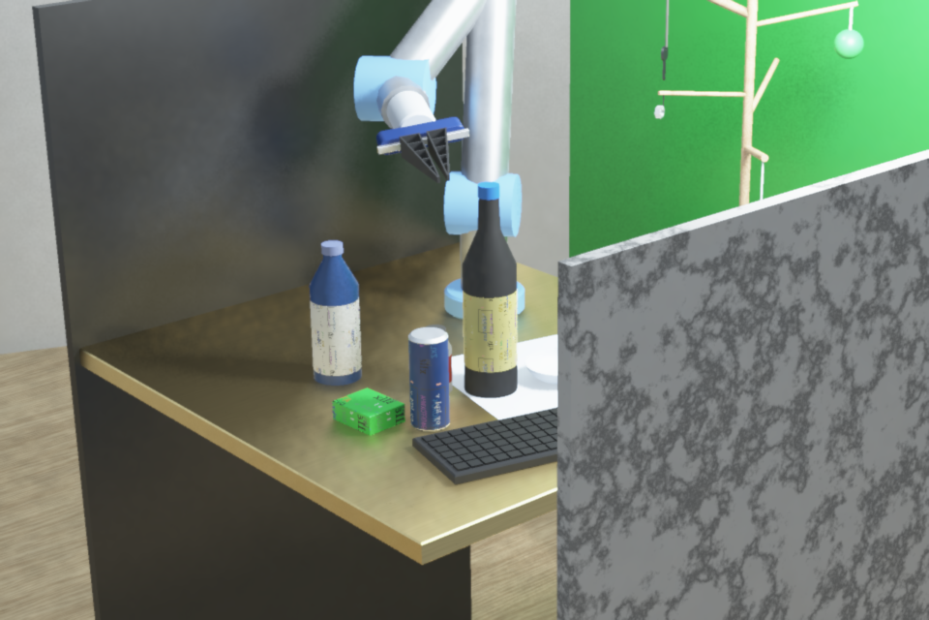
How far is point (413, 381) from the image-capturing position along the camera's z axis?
2.337 metres

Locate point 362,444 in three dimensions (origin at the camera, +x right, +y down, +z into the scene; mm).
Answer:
(-136, 178, 2325)

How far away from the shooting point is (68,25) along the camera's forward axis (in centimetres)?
251.4

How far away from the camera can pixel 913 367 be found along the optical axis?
215.9cm

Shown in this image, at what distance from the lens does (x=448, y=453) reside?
7.389 ft

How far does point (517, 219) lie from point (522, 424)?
1.651 ft

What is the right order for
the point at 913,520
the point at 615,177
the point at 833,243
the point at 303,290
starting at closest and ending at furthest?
the point at 833,243, the point at 913,520, the point at 303,290, the point at 615,177

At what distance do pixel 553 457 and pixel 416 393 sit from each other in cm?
21.1

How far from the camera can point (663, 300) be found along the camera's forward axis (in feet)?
5.977

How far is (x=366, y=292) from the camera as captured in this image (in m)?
2.879

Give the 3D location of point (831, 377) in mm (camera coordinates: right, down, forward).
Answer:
(430, 79, 2052)

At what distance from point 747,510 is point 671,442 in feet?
0.596

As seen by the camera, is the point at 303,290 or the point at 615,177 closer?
the point at 303,290

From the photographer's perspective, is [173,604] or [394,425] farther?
[173,604]

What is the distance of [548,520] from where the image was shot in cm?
379.5

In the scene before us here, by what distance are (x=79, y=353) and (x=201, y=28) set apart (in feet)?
1.728

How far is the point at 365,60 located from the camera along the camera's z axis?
2645mm

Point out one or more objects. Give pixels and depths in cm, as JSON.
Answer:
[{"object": "bottle", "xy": [335, 320], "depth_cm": 247.8}]
